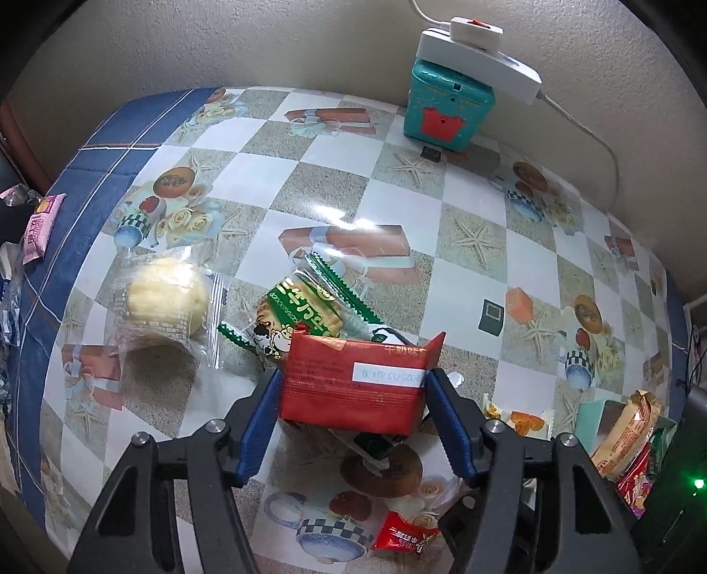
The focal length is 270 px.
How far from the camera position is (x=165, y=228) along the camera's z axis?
0.184 m

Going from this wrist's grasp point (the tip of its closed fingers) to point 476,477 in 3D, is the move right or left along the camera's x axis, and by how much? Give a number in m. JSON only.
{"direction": "right", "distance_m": 0.034}

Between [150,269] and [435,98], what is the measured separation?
0.263 metres

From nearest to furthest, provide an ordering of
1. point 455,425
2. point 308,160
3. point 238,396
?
point 455,425
point 238,396
point 308,160

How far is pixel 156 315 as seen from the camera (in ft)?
0.408

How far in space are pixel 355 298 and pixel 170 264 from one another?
0.381ft

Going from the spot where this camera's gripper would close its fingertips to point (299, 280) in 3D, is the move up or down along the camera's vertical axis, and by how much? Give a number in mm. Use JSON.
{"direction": "up", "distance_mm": 48}

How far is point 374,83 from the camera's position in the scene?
0.244 meters

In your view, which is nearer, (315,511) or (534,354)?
(315,511)

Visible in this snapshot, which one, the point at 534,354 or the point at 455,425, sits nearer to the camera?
the point at 455,425

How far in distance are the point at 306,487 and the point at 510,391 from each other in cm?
15.4

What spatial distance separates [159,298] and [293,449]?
0.119 m

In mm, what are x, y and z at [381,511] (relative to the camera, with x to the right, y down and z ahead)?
(19, 132, 134)

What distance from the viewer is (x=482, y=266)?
7.74 inches

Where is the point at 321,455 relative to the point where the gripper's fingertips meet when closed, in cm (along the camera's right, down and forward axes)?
(-1.8, 5.7, 1.4)

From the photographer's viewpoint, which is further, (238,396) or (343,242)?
(343,242)

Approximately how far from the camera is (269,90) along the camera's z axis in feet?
0.832

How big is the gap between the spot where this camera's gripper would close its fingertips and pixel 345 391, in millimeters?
20

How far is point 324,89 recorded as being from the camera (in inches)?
10.30

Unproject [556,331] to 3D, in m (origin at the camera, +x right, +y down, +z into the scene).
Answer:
(0.176, 0.024, 0.185)

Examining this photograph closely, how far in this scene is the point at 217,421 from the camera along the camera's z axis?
7.3 centimetres

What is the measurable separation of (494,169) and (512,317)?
172 mm

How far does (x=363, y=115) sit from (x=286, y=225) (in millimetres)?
174

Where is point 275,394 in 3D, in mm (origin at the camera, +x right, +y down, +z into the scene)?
(-30, 36, 99)

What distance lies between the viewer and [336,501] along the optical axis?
0.135 m

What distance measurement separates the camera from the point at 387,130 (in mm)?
245

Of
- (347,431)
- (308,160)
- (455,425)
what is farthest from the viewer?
(308,160)
